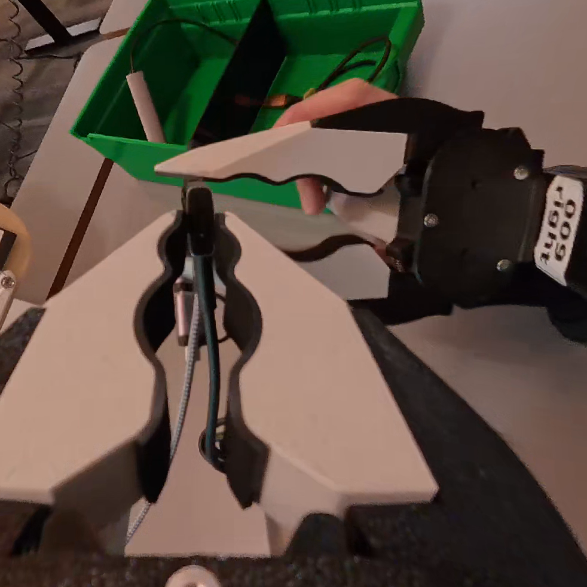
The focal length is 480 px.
- measured depth of the spot at pixel (x=274, y=217) (inches): 18.3
- measured depth of the spot at pixel (x=81, y=294) (inches): 3.7
- measured depth of the spot at pixel (x=486, y=260) (inches): 9.1
